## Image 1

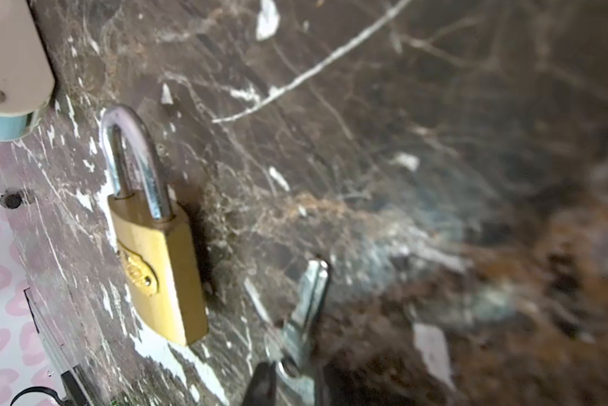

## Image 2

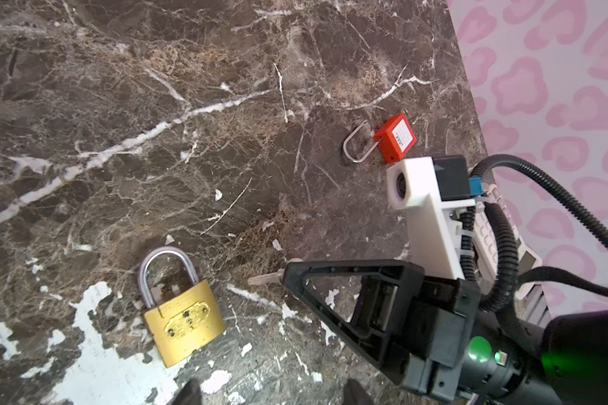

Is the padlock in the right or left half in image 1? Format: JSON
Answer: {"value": "left"}
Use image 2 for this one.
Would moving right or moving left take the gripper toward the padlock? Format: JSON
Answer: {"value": "left"}
